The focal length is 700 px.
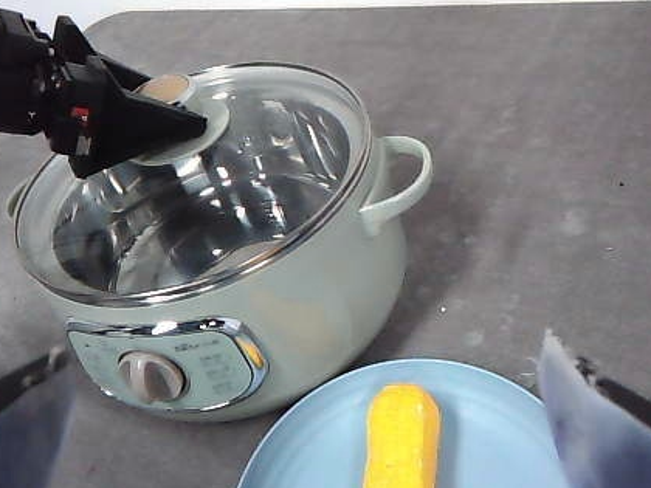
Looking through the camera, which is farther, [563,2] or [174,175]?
[563,2]

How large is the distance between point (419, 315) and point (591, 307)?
0.113 metres

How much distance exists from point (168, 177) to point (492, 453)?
0.315 metres

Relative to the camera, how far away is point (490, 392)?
0.419 metres

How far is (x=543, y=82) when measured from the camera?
656mm

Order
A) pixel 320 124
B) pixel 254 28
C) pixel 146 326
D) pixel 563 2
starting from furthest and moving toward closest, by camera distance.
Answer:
1. pixel 254 28
2. pixel 563 2
3. pixel 320 124
4. pixel 146 326

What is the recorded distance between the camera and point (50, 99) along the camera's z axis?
1.184 ft

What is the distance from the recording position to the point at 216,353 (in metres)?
0.390

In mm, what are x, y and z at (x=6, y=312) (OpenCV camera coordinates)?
(-277, 59, 607)

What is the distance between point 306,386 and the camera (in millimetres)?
435

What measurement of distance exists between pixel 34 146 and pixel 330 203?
54.9 centimetres

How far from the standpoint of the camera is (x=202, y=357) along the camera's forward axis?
39.0cm

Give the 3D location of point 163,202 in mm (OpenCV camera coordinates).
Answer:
(-129, -33, 552)

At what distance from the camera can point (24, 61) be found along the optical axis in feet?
1.163

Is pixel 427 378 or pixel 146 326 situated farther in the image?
pixel 427 378

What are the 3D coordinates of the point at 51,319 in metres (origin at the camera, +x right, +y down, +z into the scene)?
(-0.230, 0.064, 0.586)

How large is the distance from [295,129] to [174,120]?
145 millimetres

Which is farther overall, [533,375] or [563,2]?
[563,2]

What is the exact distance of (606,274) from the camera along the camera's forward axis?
480mm

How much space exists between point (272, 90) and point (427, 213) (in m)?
0.160

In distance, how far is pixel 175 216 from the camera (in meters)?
0.558

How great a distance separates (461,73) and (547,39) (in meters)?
0.094

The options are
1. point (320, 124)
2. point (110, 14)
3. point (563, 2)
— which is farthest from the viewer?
point (110, 14)
